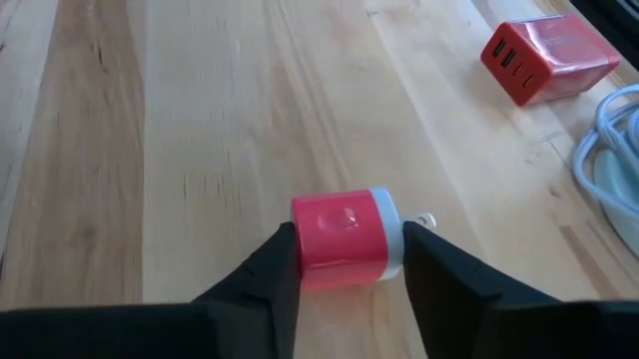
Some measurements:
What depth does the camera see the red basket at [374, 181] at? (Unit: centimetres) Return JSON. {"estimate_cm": null}
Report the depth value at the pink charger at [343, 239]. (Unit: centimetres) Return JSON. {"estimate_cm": 9.8}
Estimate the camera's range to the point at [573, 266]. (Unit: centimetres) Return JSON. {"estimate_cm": 14.0}
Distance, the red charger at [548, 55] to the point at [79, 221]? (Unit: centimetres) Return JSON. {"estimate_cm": 23.3}
